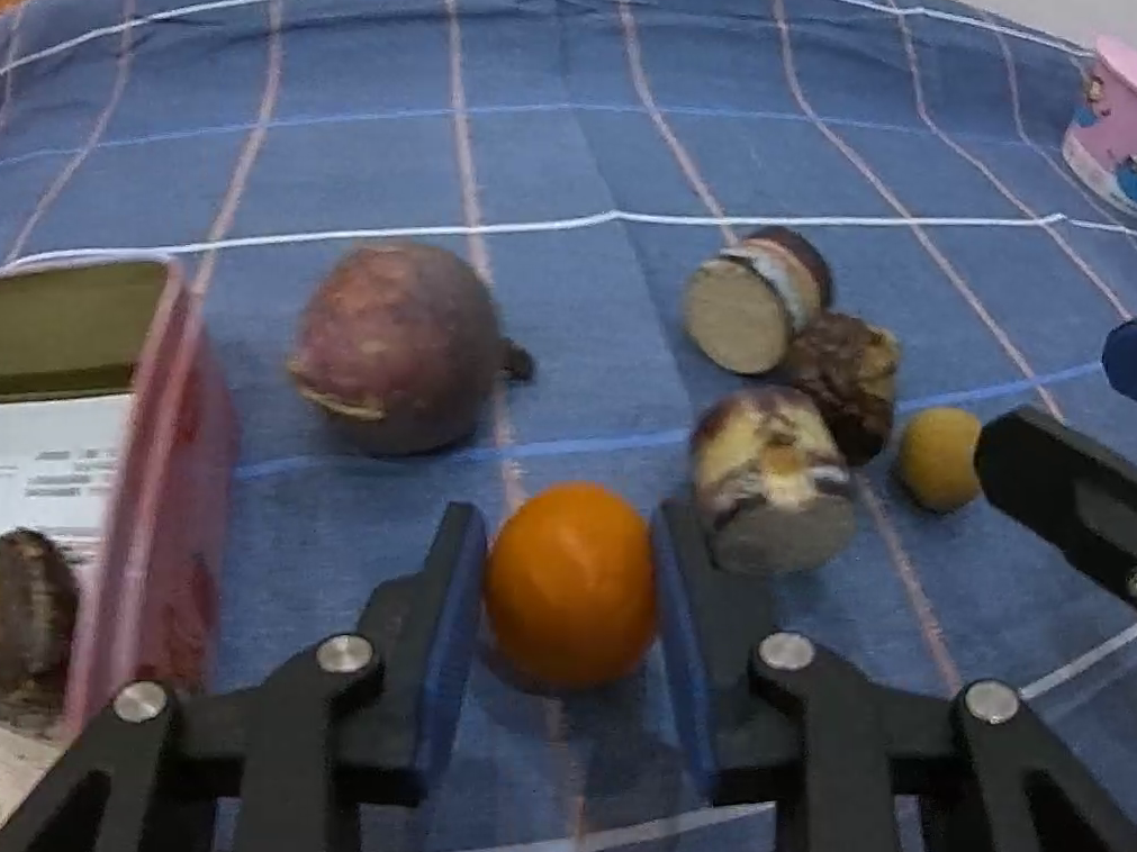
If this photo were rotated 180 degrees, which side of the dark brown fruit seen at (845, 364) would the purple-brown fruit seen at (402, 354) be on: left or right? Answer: Right
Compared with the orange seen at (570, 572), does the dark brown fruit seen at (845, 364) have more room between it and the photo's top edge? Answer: No
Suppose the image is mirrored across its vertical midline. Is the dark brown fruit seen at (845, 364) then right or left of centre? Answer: Left
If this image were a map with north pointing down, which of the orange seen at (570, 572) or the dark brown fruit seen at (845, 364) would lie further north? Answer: The orange
